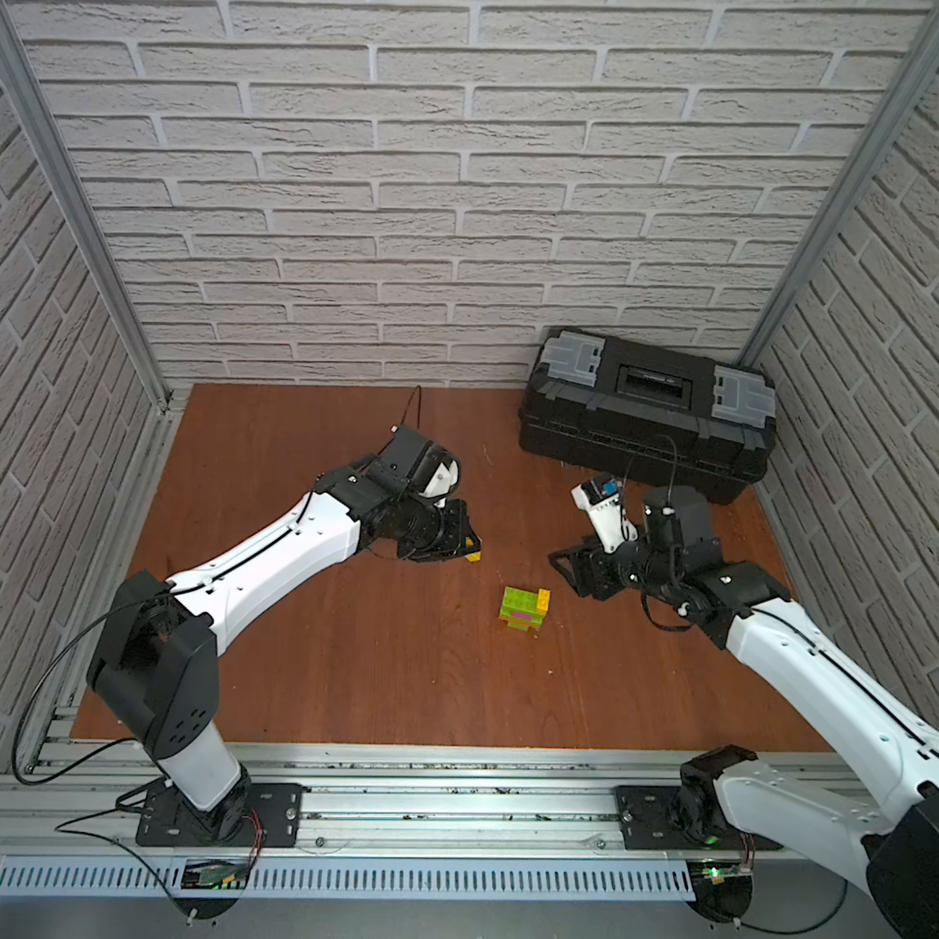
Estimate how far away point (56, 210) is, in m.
0.909
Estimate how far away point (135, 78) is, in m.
0.811
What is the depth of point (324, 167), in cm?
90.4
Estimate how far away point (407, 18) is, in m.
0.752
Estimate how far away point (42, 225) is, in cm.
87.3
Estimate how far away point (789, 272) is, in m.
1.021
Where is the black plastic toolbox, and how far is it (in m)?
(588, 397), 0.998 m
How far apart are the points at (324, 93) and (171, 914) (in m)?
1.059
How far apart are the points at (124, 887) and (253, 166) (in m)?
0.983
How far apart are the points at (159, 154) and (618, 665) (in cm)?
103.1
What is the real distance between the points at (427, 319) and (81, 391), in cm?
61.4
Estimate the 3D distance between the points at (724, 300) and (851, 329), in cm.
22.5
